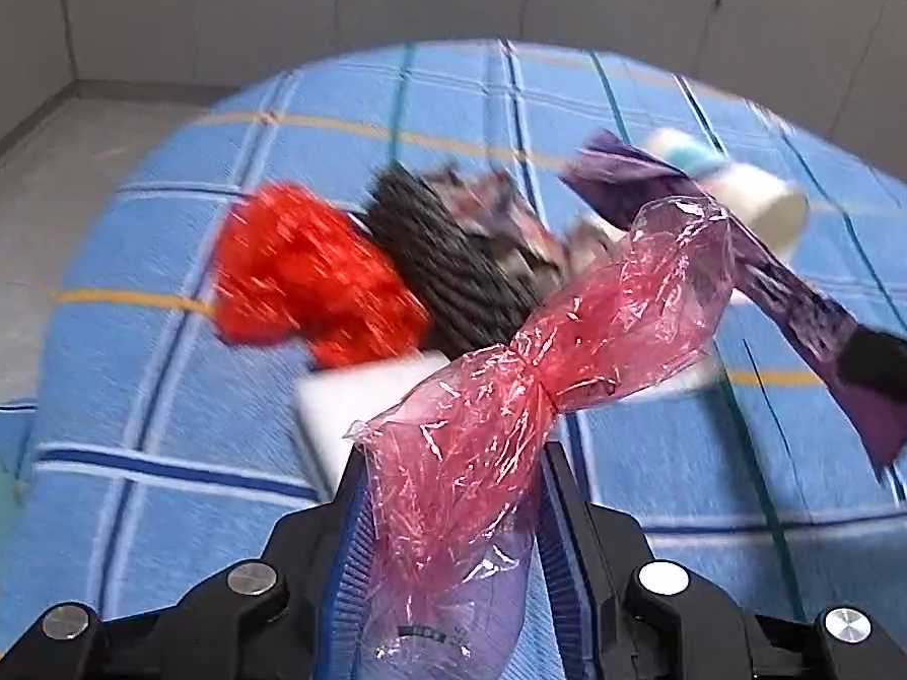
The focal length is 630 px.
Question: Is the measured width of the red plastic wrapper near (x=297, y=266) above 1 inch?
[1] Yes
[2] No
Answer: 1

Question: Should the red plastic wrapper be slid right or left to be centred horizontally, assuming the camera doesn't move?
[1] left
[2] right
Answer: 2

